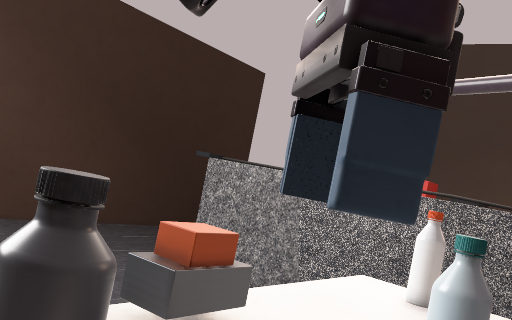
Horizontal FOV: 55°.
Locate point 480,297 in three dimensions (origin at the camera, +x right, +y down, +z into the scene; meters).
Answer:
(0.233, 0.143, 0.506)

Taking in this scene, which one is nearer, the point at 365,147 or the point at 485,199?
the point at 365,147

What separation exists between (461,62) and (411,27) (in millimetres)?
6351

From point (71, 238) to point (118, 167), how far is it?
19.252ft

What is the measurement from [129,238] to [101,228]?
1.577ft

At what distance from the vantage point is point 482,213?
9.766 feet

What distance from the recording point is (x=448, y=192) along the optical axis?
5.843 metres

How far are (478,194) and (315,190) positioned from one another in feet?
19.423

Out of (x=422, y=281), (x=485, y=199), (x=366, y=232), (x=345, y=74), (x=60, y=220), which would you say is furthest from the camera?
(x=485, y=199)

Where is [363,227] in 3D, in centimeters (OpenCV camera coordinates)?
(75.1, 47.1, 340.7)

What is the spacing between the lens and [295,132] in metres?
0.309

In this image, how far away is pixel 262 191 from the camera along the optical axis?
155.46 inches

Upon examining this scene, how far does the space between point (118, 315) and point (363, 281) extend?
0.804 meters

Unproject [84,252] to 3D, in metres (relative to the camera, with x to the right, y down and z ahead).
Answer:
(-0.100, 0.054, 0.285)

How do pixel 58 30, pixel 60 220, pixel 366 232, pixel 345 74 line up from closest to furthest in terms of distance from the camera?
1. pixel 345 74
2. pixel 60 220
3. pixel 366 232
4. pixel 58 30

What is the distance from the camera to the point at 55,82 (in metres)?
5.145

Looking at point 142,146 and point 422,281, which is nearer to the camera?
point 422,281

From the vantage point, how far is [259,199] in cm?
395.5

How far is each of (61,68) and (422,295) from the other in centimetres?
491.5

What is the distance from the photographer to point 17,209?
5.008 m

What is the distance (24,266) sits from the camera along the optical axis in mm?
269

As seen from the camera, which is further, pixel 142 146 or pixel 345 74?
pixel 142 146

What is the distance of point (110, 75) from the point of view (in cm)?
566.9
